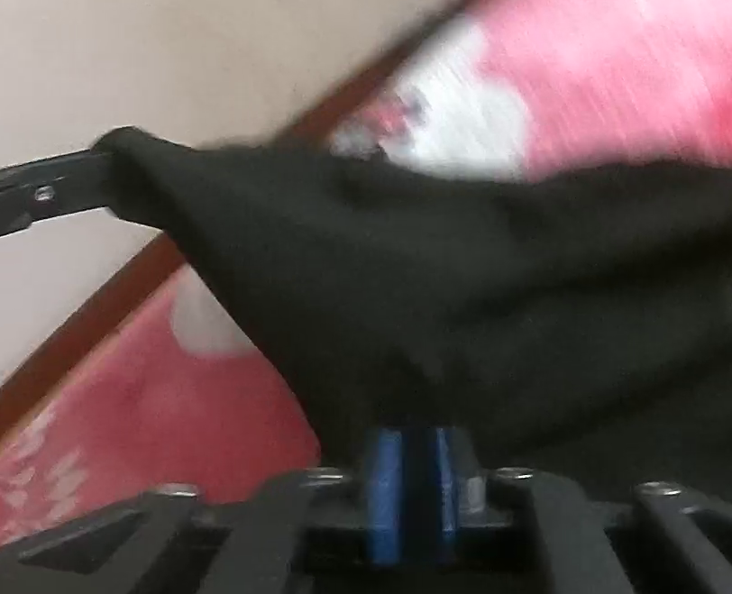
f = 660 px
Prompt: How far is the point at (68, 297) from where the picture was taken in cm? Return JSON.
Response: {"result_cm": 104.8}

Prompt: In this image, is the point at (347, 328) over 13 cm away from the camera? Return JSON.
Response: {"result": true}

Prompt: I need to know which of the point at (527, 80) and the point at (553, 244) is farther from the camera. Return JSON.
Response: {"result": "point at (527, 80)"}

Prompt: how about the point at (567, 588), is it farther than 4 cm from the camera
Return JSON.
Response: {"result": true}

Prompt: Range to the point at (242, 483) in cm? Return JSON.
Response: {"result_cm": 24.4}

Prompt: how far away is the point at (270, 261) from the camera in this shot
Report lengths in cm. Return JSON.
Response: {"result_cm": 22.2}

